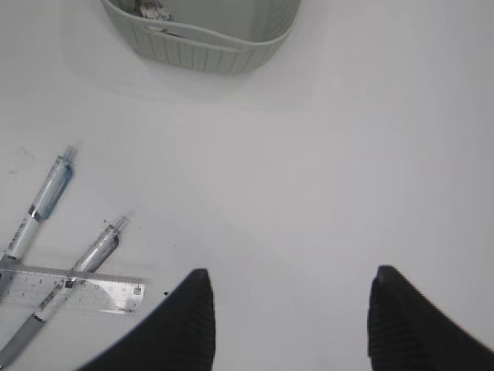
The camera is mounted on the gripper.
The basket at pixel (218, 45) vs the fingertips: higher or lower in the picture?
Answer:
Higher
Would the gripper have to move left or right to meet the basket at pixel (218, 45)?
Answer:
Left
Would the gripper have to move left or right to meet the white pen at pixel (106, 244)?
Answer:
Left
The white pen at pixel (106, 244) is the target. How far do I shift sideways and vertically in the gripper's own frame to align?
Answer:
143 millimetres left, 118 millimetres down
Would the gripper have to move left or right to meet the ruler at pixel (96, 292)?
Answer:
Left
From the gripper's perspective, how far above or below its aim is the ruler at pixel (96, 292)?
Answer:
148 millimetres down
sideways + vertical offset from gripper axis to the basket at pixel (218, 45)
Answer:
49 millimetres left, 30 millimetres up
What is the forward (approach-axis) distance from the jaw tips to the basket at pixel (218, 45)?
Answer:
252 millimetres
